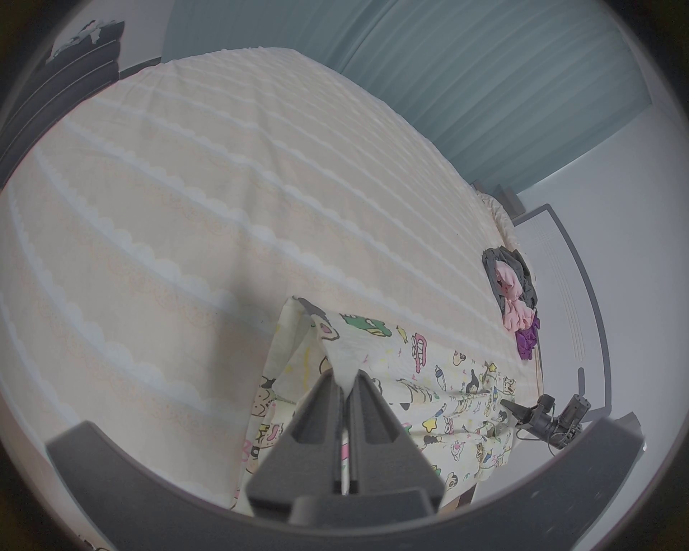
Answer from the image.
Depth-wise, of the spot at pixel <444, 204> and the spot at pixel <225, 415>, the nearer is the spot at pixel <225, 415>.
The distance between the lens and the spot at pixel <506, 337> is 0.459 m.
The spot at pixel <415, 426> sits 0.172 m from the camera.
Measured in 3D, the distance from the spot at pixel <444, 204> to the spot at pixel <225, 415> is 0.653 m.
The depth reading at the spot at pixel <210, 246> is 0.142 m.
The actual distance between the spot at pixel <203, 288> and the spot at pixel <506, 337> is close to 0.738 m.
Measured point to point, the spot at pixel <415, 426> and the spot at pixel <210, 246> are 0.287 m apart.
